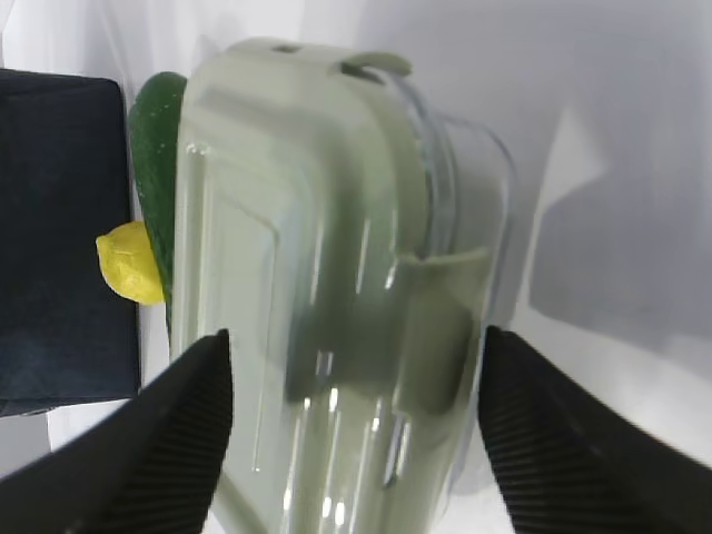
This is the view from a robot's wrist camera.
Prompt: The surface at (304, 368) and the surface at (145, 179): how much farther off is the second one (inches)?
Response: Around 4.6 inches

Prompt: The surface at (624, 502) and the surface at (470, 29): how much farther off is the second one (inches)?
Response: Around 3.3 inches

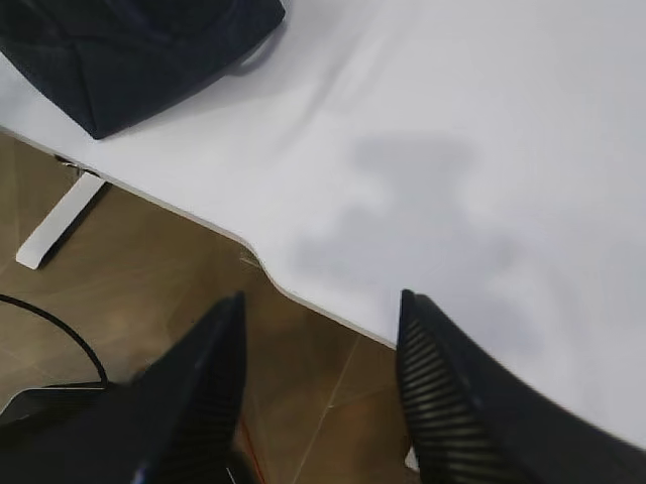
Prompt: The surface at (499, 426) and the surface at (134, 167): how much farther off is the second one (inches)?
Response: Around 14.5 inches

